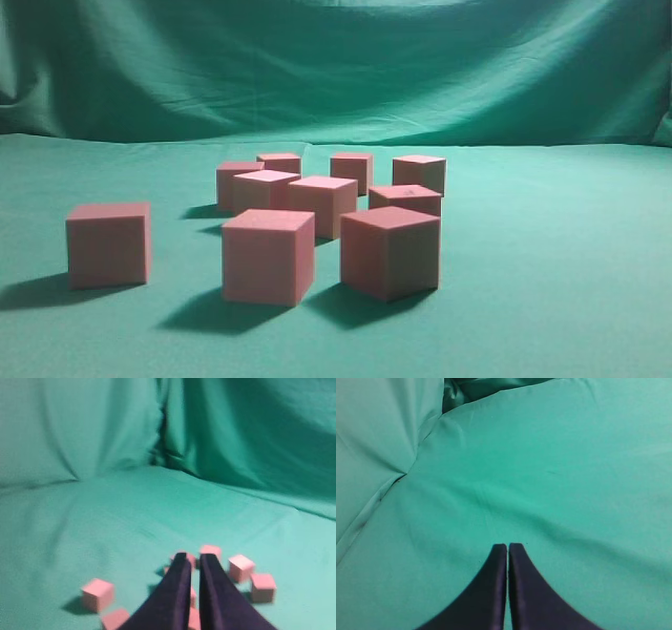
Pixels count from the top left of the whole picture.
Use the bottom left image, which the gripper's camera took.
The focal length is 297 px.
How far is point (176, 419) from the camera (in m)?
1.022
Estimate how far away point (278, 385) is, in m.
0.776
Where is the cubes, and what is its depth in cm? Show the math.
Position in the image: (241, 567)
Edge pixels: (241, 554), (241, 582)
Size in the image = 582 - 554 = 28 px
Actual size ~ 4.5 cm
Distance from the camera = focal length * actual size / size in the image = 297 * 4.5 / 28 = 47.7 cm
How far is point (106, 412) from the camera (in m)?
0.924
